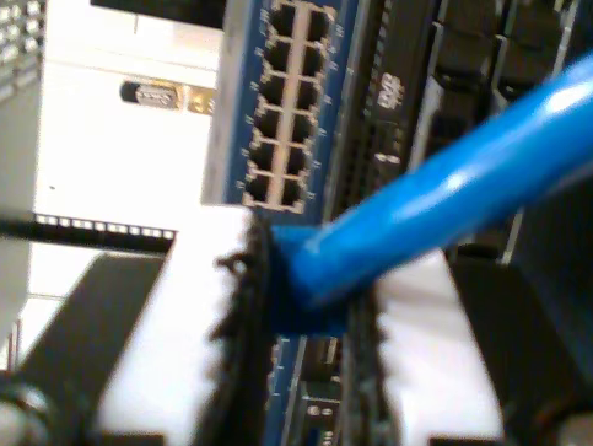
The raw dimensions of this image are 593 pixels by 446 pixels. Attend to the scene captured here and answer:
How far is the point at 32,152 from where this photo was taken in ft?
2.212

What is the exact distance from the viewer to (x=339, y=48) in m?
0.311

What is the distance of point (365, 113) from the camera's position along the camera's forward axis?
1.025 ft

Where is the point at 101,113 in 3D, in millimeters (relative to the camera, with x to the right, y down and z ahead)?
(-715, -401, 2796)

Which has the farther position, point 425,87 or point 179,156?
point 179,156

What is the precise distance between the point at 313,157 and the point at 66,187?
2.627 metres

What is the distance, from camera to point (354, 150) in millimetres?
317

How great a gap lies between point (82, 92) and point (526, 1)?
104.24 inches

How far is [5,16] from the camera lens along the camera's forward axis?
0.529m

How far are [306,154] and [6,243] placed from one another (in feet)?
1.270

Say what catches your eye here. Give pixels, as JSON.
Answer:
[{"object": "cable", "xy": [505, 146]}]

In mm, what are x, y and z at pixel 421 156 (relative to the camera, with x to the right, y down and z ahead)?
(53, -28, 316)

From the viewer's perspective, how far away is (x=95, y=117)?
279.5cm

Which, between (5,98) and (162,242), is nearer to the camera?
(5,98)

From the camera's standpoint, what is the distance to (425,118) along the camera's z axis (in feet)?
1.026

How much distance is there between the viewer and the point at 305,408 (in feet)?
1.198

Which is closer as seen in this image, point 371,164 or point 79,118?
point 371,164

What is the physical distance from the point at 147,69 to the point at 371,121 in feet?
8.539
